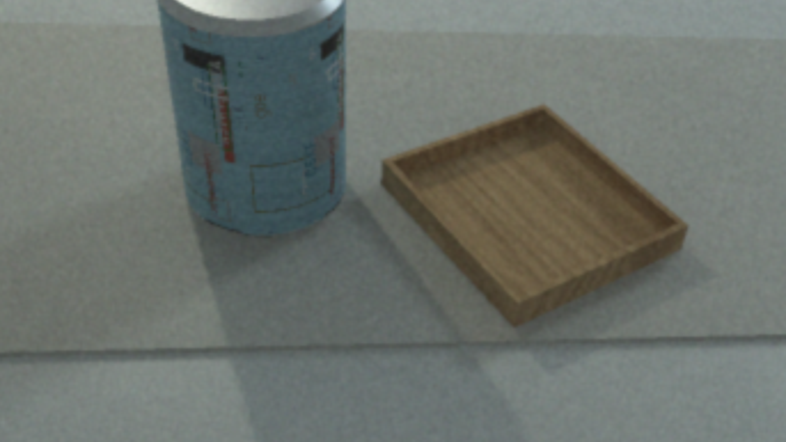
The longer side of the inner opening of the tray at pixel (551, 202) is 10 cm.
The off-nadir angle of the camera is 49°.
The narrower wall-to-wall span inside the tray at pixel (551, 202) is 9 cm.
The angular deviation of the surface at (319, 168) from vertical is 0°.
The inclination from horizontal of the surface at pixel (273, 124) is 90°.
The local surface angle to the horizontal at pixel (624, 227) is 0°.
